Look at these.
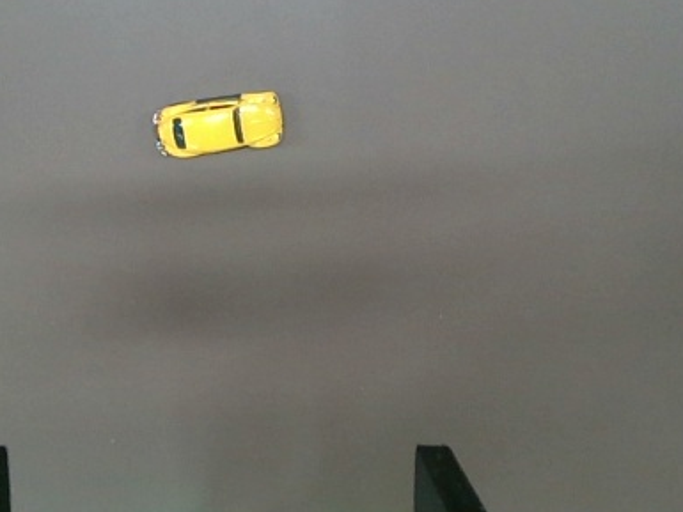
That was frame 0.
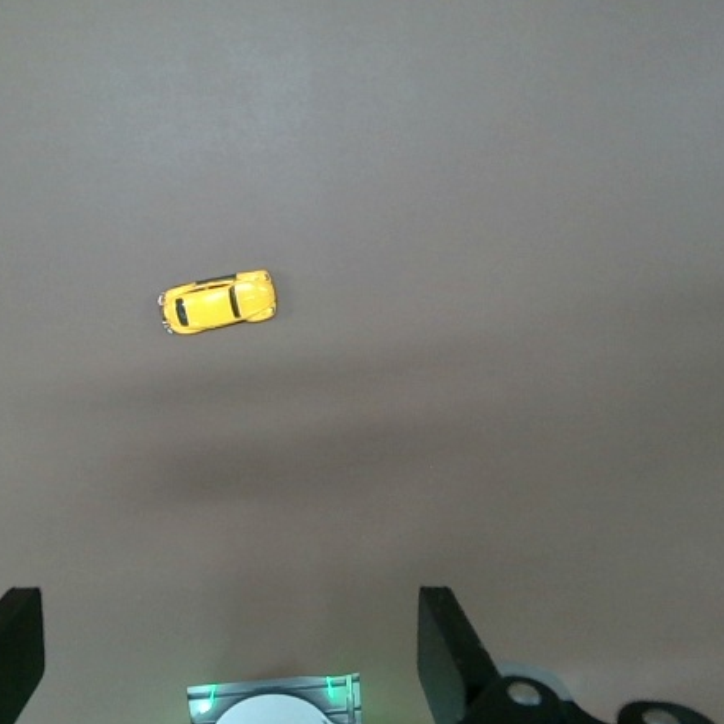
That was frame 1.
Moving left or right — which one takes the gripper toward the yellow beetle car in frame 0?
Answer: left
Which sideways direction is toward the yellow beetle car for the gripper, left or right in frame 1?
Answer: left
